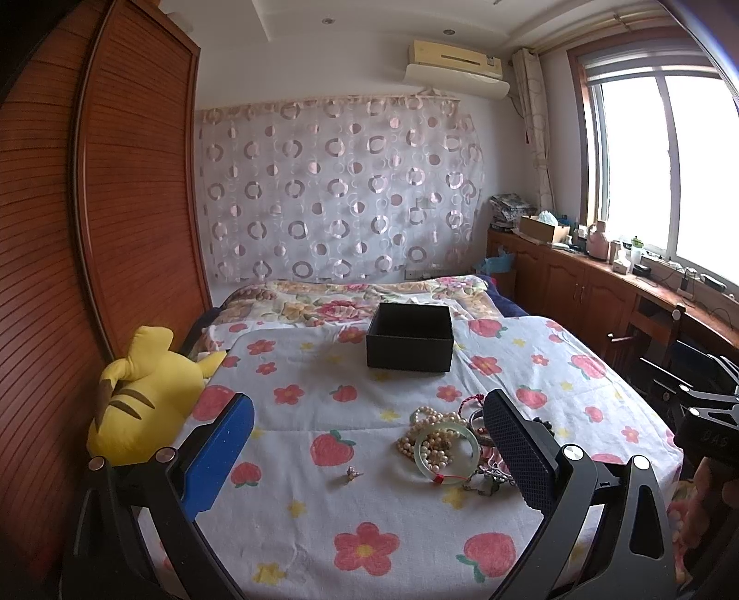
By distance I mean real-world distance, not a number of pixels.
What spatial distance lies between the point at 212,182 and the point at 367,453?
2283 millimetres

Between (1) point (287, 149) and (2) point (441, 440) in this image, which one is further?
(1) point (287, 149)

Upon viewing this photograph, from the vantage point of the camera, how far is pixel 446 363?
0.402 metres

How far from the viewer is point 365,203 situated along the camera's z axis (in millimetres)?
2066

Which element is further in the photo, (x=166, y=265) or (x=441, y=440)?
(x=166, y=265)

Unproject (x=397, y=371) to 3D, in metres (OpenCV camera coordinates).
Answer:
(0.043, 0.086, 0.421)

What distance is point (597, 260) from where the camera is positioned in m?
1.293

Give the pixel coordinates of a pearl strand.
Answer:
[432,422]

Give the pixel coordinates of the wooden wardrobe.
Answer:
(116, 184)

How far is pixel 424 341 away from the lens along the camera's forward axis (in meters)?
0.393

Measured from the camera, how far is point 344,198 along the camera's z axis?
2028 mm

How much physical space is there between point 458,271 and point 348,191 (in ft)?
3.748

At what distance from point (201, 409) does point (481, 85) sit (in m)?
2.592

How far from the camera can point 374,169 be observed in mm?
1964

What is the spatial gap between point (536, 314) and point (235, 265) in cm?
231.0

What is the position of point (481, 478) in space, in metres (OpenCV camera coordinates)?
(0.115, 0.168, 0.238)

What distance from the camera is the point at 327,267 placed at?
7.314ft

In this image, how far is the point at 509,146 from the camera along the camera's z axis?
1.959 m

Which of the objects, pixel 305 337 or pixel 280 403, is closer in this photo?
pixel 280 403
